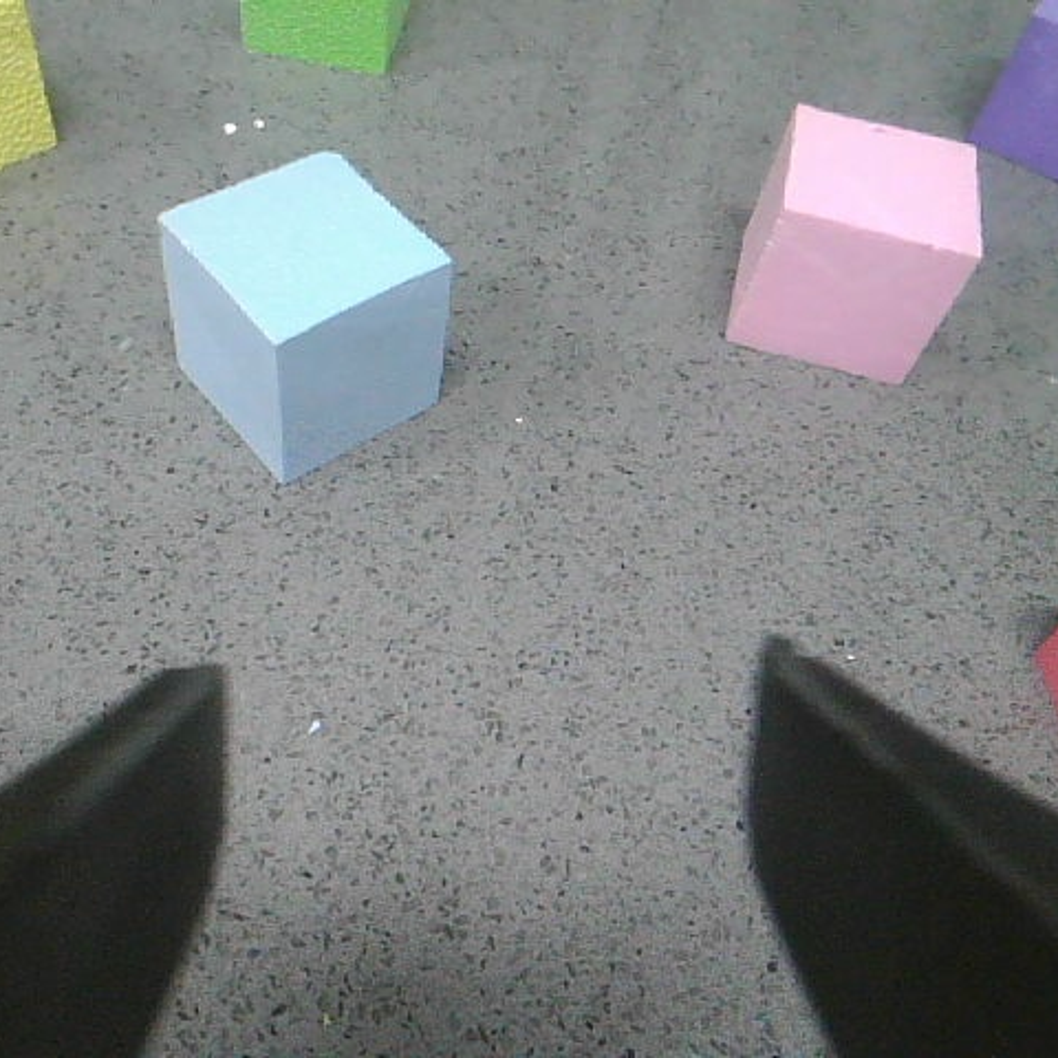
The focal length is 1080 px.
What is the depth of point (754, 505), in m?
0.338
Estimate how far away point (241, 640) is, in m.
0.290
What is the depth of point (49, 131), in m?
0.396
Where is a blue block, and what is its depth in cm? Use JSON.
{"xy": [307, 292], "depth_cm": 28.8}
